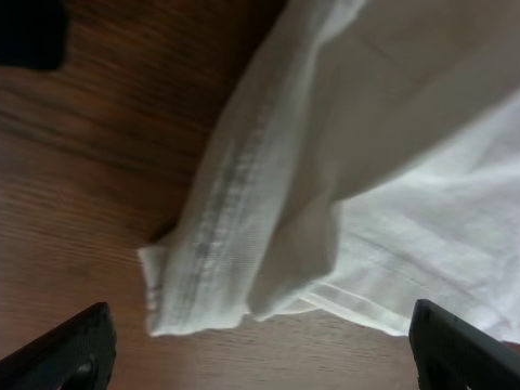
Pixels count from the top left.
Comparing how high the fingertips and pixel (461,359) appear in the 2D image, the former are higher.
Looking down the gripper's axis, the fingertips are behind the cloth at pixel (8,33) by 2.7 cm.
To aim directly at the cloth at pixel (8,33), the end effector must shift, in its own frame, up.
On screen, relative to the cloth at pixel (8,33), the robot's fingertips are lower.
